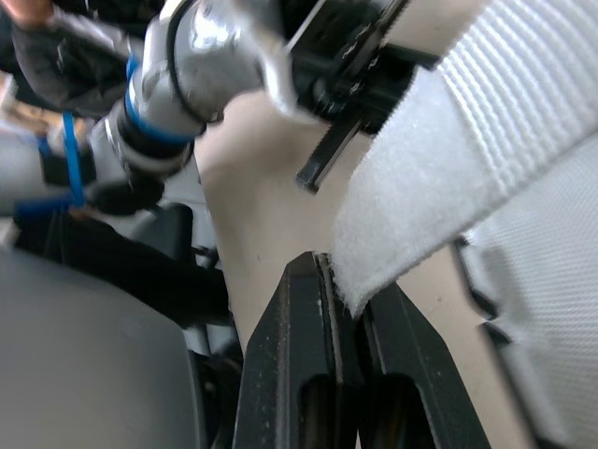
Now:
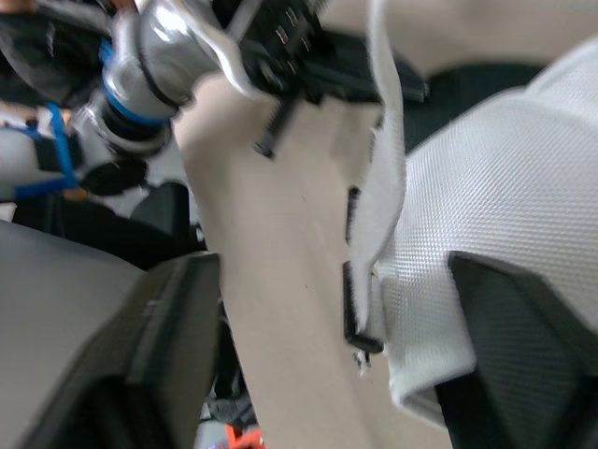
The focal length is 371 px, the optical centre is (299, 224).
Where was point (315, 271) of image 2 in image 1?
hidden
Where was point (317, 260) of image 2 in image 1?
hidden
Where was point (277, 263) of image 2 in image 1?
hidden
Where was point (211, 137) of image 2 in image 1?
[239, 161]
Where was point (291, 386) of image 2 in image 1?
out of view
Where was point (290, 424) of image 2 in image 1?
out of view
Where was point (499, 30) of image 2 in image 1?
out of view
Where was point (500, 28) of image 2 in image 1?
out of view
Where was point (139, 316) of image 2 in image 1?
on the gripper
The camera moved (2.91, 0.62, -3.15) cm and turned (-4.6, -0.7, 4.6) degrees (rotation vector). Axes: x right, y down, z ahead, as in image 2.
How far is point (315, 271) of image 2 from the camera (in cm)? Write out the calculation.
Same point in image 1: hidden, so can't triangulate
Depth by eye ≈ 22.5 cm
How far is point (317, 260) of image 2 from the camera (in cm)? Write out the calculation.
Same point in image 1: hidden, so can't triangulate
Depth by eye ≈ 22.5 cm
